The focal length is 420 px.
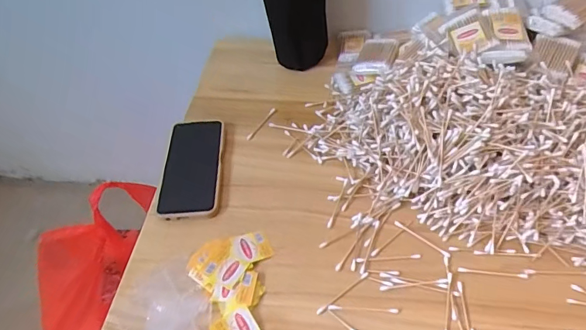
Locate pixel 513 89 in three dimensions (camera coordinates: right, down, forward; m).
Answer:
(0.268, -0.092, 0.513)

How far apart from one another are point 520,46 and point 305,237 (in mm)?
413

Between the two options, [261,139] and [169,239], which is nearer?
[169,239]

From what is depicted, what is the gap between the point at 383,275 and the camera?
462mm

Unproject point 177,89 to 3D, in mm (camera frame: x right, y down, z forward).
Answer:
(-439, -288, 1600)

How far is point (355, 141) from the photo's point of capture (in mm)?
561

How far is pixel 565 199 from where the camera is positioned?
47.6 centimetres

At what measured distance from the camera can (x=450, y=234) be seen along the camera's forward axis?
0.490 meters

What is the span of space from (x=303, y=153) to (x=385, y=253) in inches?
7.23

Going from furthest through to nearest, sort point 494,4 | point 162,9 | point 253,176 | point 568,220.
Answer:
1. point 162,9
2. point 494,4
3. point 253,176
4. point 568,220

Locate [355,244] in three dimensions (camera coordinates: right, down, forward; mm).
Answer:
(72, 92, 487)

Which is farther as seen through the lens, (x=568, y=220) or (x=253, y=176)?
(x=253, y=176)

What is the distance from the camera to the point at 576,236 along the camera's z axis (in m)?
0.465

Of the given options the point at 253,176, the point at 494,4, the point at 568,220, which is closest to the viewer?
the point at 568,220

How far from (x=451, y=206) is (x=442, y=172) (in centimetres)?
4.1

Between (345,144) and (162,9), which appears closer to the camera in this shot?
(345,144)

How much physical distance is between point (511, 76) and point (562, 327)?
0.946 feet

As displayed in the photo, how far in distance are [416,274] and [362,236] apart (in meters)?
0.073

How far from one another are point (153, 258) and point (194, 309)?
0.290 feet

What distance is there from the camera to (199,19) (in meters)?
1.583

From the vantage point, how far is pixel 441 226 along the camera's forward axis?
49.3cm

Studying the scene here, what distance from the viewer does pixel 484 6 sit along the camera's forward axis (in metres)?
0.634

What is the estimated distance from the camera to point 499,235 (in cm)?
47.6
